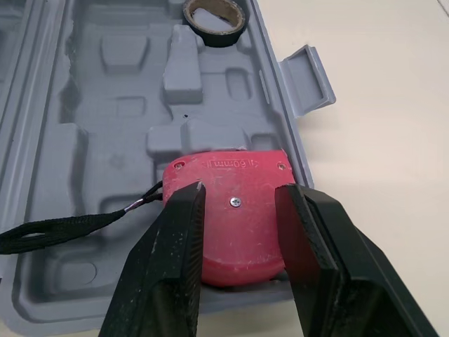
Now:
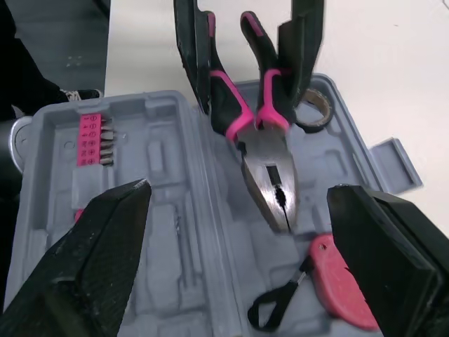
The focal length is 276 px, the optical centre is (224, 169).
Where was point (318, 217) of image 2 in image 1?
[188, 134]
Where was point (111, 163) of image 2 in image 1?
out of view
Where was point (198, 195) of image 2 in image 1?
[15, 83]
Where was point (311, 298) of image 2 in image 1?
hidden
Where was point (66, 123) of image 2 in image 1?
out of view
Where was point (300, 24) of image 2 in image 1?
out of view
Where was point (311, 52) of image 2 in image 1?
out of view
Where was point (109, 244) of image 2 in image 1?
on the gripper
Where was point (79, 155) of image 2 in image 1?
out of view
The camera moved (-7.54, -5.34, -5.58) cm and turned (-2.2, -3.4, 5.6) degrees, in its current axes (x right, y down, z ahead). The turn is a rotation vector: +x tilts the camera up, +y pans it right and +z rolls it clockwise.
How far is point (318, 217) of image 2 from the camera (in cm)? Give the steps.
In image 1: (188, 134)
Lens distortion: small
Corrected for the turn = (188, 134) rotated by (2.2, 3.4, -5.6) degrees = (201, 126)
Shift in x = 201 − 318 = -117 px
Pixels from centre = 201 − 224 = -23 px
Depth = (focal length × move right − pixels from centre × move ahead) / shift = (276 × (-7.54) − (-23) × (-5.58)) / (-117) = (-2081.04 − 128.34) / (-117) = -2209.38 / (-117) = 18.9 cm
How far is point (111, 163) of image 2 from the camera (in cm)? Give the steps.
In image 1: out of view, so can't triangulate
Estimated depth ≈ 20.3 cm
